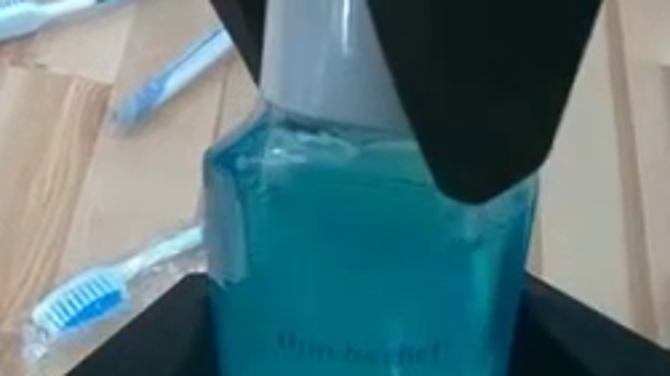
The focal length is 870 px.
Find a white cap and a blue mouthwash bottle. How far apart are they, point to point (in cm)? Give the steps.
White cap: pixel (324, 68), depth ≈ 7.6 cm
Blue mouthwash bottle: pixel (367, 270), depth ≈ 8.2 cm
Offset in the image plane ≈ 1.9 cm
Depth offset = 8.2 − 7.6 = 0.6 cm
Distance = √(offset in the image plane² + depth offset²) = √(1.9² + 0.6²) = 2.0 cm
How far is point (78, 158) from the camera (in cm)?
33.3
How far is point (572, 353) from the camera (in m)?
0.08
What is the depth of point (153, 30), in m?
0.37
